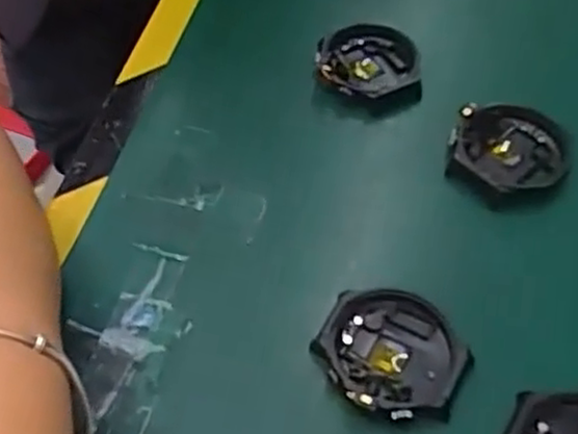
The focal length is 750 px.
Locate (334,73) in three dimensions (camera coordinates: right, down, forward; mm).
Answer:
(22, -71, 368)

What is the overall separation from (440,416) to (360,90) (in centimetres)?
15.9

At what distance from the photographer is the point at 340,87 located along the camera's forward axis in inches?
14.39

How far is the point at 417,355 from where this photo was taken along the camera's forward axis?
0.961 ft

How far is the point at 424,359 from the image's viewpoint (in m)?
0.292

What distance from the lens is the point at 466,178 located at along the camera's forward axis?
337 mm

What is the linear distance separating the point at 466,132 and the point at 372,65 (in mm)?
65

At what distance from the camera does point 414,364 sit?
29.0 centimetres

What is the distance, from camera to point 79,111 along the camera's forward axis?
64.7 cm

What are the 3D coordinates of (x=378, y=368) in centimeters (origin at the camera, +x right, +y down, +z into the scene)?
(3.3, 5.7, 28.9)

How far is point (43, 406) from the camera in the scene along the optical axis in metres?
0.201

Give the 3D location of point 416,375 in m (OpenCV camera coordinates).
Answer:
(0.047, 0.059, 0.288)

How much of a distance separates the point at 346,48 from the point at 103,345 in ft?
0.633

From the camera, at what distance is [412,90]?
14.36 inches

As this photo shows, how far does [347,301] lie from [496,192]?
8.5cm

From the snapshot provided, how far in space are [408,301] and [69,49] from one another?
1.373 ft

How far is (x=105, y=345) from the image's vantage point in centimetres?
29.2
